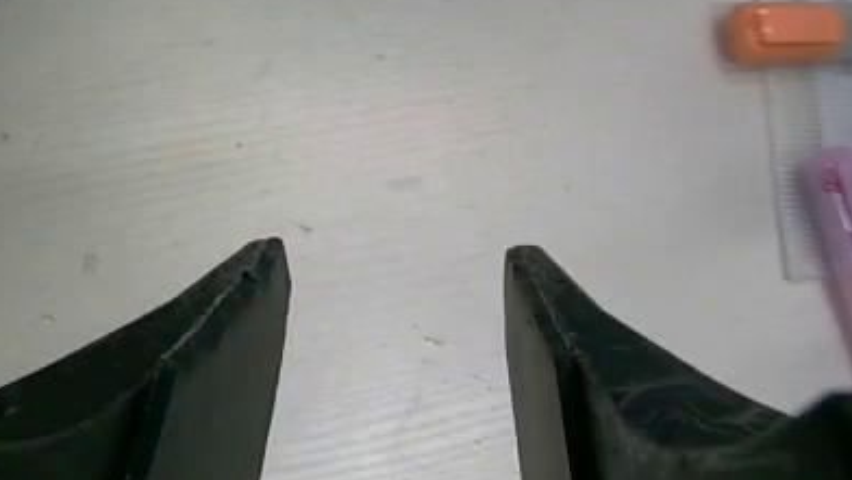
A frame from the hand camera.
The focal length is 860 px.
Prompt: Suppose the picture is drawn on a screen starting at its top row. Which shows up first, the pink highlighter located at 837,181 or the orange highlighter located at 759,33?
[A] the pink highlighter
[B] the orange highlighter
Response: [B] the orange highlighter

Prompt: If the image is covered over from the top downward, is the orange highlighter located at 759,33 hidden before the pink highlighter located at 837,181?
[A] no
[B] yes
Response: [B] yes

Prompt: To move the pink highlighter located at 837,181 farther from the middle of the picture, which way would it have to go, left or right?
[A] right
[B] left
Response: [A] right

